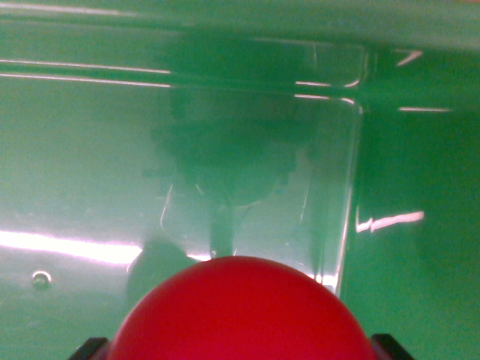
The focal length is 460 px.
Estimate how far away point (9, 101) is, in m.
0.232
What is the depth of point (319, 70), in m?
0.231
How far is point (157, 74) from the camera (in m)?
0.231
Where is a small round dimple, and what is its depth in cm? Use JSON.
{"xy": [40, 277], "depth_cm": 26.2}
